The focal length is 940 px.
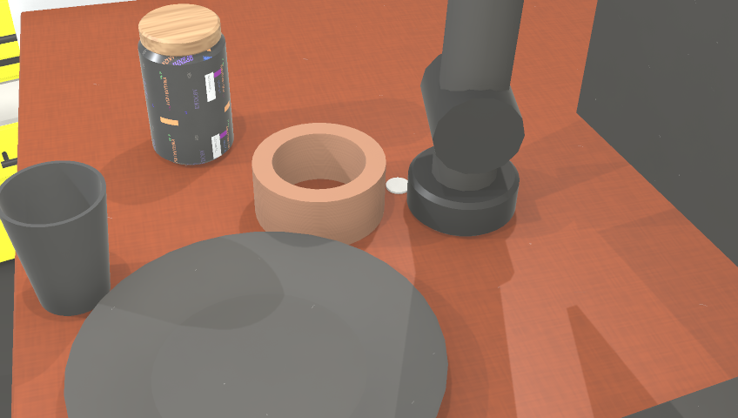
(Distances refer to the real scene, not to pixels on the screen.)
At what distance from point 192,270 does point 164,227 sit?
2.92 inches

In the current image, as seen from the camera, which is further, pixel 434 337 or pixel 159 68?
pixel 159 68

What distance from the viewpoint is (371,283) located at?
69.6 centimetres

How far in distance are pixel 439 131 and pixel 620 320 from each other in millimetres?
193

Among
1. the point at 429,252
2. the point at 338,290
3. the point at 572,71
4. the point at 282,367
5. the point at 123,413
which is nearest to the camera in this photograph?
the point at 123,413

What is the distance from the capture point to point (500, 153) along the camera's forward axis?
2.349 feet

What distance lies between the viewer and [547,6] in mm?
1079

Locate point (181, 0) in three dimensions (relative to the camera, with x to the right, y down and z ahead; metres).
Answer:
(-0.214, -0.238, 1.072)

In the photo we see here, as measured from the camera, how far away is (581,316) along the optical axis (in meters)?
0.694

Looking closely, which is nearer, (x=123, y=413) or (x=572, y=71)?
(x=123, y=413)

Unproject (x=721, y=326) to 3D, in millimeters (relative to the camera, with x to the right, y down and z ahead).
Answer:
(258, 87, 688)

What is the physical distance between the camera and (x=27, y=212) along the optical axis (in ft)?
2.213

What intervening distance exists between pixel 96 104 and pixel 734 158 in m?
0.602

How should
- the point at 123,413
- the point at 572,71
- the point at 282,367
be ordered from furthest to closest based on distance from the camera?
1. the point at 572,71
2. the point at 282,367
3. the point at 123,413

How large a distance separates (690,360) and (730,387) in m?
0.038

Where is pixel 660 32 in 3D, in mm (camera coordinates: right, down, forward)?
(176, -106, 566)

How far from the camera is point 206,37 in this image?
2.489 ft

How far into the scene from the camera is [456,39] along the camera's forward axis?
2.214ft

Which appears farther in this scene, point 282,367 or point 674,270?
point 674,270

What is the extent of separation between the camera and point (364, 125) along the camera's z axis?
0.882 metres

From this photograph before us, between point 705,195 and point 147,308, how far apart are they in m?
0.387

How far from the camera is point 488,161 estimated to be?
28.34 inches

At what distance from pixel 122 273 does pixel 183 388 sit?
132 mm
